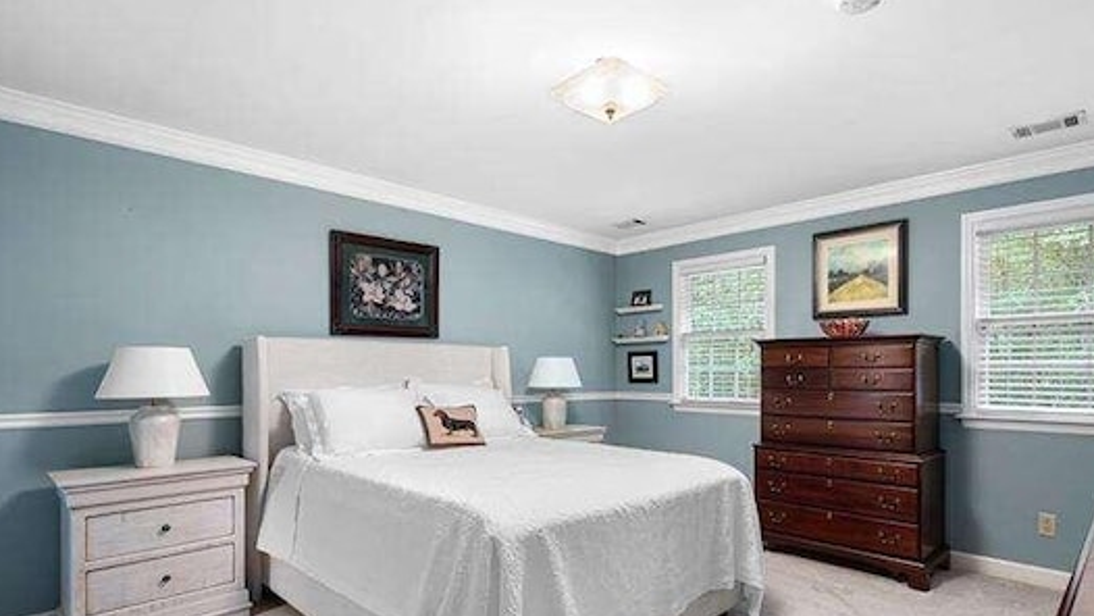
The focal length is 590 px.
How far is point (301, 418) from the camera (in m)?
3.139
